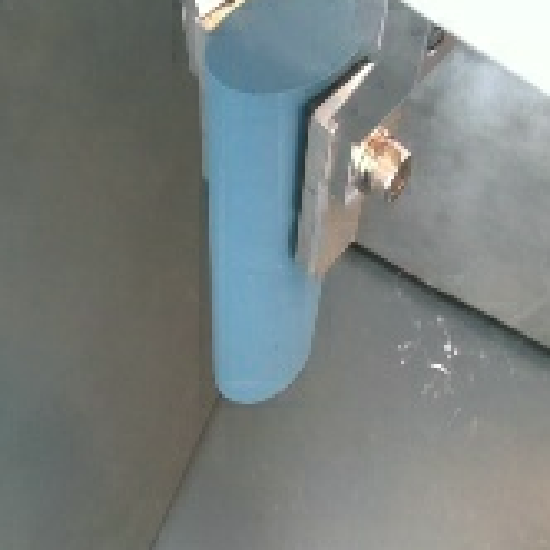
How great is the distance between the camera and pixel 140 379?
0.972 feet

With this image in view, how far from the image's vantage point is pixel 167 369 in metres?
0.311

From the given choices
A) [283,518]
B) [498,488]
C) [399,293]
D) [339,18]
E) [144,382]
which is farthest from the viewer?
[399,293]

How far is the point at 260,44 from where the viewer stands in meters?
0.126

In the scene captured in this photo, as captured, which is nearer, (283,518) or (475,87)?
(283,518)

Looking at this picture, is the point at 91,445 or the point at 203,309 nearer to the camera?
the point at 91,445

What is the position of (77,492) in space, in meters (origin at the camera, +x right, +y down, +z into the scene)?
(-0.104, 0.086, 0.265)

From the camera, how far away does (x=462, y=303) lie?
1.292 ft

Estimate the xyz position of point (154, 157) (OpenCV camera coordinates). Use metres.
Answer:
(-0.072, -0.052, 0.308)

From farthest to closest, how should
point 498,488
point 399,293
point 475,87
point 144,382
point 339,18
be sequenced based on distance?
point 399,293
point 475,87
point 498,488
point 144,382
point 339,18

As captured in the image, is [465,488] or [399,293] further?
[399,293]

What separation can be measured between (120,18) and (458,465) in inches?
11.64

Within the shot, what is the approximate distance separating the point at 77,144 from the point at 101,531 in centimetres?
15.8

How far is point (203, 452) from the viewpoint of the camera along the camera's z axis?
0.331 metres

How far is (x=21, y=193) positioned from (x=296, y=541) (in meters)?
0.216

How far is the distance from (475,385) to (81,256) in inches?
10.63

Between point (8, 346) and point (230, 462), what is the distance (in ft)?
0.488

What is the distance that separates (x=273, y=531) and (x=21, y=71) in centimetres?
23.9

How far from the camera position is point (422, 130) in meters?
0.378

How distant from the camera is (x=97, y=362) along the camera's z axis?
27.6 cm

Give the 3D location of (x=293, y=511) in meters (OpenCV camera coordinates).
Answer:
(0.011, 0.111, 0.321)

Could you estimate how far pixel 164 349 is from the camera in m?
0.309

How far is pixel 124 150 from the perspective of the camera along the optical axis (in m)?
0.293
